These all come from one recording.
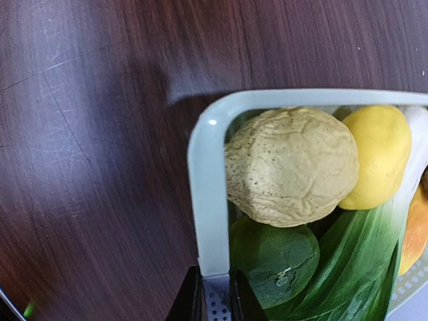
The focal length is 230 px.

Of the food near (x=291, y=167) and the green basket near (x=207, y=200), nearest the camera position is the green basket.
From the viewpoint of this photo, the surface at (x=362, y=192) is 5 inches away.
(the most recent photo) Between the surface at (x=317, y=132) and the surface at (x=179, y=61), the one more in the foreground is the surface at (x=317, y=132).
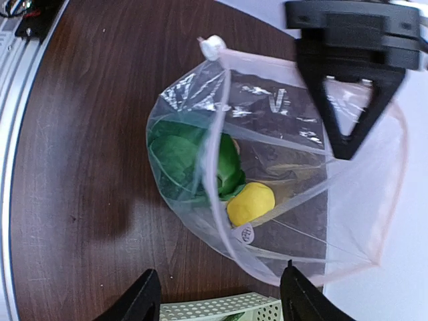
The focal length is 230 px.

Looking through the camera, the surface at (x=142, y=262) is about 13 inches away.
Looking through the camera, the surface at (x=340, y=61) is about 4 inches away.
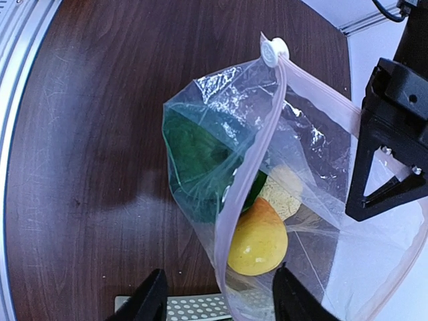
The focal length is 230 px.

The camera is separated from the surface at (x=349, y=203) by 5 inches.
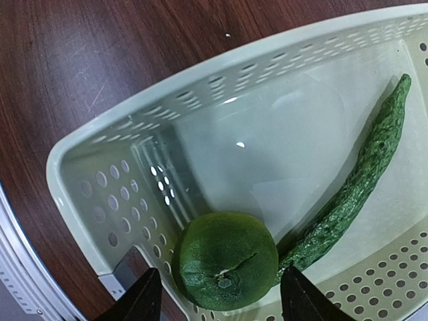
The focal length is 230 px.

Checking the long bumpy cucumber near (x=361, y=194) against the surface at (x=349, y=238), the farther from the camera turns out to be the surface at (x=349, y=238).
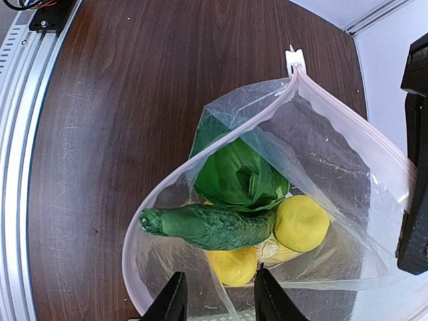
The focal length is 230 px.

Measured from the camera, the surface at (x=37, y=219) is 10 inches away.
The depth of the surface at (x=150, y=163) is 12 inches.
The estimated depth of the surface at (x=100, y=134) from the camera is 12 inches.
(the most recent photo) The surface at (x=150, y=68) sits 13 inches from the camera.
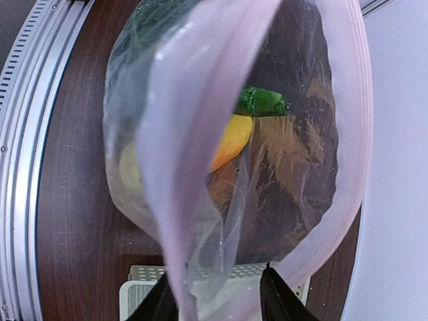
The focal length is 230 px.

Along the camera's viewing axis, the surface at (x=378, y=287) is 16 inches out.
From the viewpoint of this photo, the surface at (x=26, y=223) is 10 inches away.
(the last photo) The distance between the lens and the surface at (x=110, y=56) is 13 inches.
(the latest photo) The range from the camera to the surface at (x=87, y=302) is 11 inches.
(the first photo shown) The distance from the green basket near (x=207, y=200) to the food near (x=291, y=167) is 2 inches.
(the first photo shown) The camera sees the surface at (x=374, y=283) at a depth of 5 inches.
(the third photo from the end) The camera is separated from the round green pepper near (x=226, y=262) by 5 inches.
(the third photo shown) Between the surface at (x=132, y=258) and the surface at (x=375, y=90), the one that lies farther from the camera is the surface at (x=132, y=258).
